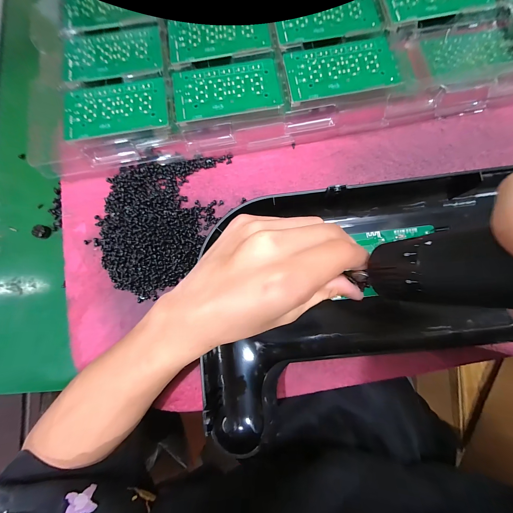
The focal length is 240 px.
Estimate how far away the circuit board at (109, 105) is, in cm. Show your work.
Edges: (63, 117), (166, 101)
Physical span ≈ 10.6 cm
Span in pixels = √((166 - 63)² + (117 - 101)²) = 104 px
Distance = focal length · physical span / span in pixels = 240 · 10.6 / 104 = 24.5 cm
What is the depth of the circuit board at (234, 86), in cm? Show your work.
Edges: (174, 99), (279, 82)
Physical span ≈ 10.8 cm
Span in pixels = √((279 - 174)² + (99 - 82)²) = 106 px
Distance = focal length · physical span / span in pixels = 240 · 10.8 / 106 = 24.5 cm
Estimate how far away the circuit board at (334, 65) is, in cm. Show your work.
Edges: (286, 79), (395, 60)
Physical span ≈ 11.1 cm
Span in pixels = √((395 - 286)² + (79 - 60)²) = 111 px
Distance = focal length · physical span / span in pixels = 240 · 11.1 / 111 = 24.0 cm
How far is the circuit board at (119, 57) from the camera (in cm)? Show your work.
Edges: (63, 61), (161, 48)
Physical span ≈ 10.6 cm
Span in pixels = √((161 - 63)² + (61 - 48)²) = 99 px
Distance = focal length · physical span / span in pixels = 240 · 10.6 / 99 = 25.7 cm
